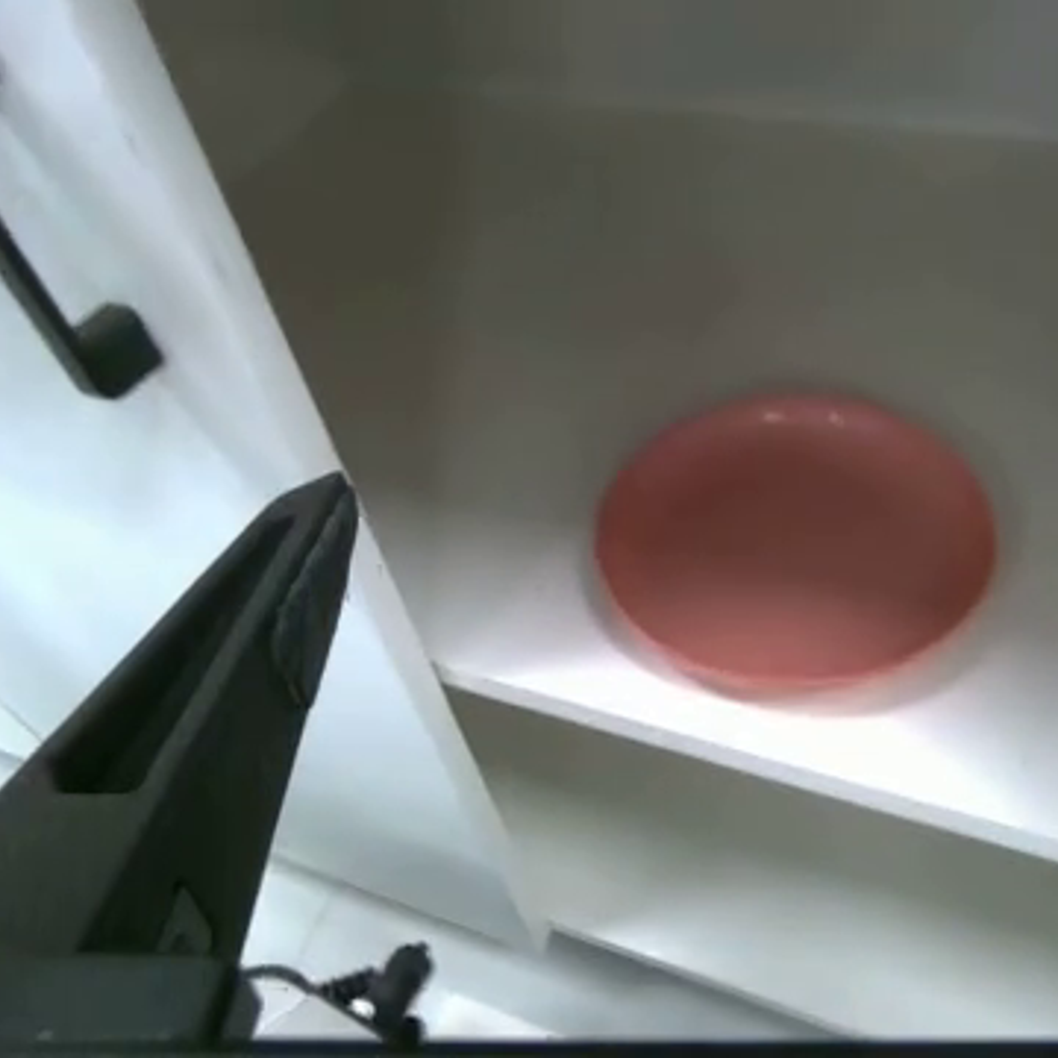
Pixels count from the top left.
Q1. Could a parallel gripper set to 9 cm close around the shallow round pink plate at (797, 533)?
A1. No.

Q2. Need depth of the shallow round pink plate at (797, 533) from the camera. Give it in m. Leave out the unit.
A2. 0.399

